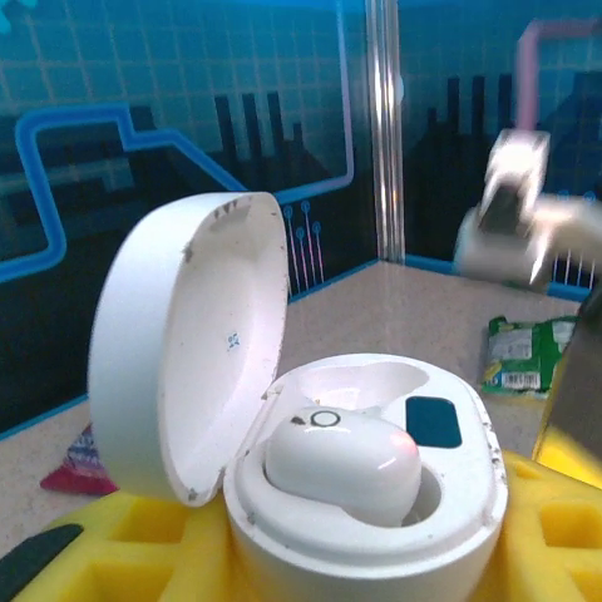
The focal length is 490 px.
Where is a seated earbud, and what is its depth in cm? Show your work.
Position in the image: (351, 460)
Edge pixels: (272, 433), (418, 487)
Span in pixels = √((418 - 272)² + (487 - 433)²) = 156 px
Physical span ≈ 2.0 cm
Distance from the camera = focal length · physical span / span in pixels = 490 · 2.0 / 156 = 6.3 cm
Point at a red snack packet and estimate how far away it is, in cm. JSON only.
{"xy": [80, 475], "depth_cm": 38.8}
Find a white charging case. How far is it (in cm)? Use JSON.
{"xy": [187, 401], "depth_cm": 6.1}
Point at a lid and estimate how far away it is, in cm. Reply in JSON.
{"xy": [187, 337], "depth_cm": 6.1}
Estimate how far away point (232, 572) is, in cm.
6.1
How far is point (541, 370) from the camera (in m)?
0.478
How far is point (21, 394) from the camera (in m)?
0.514
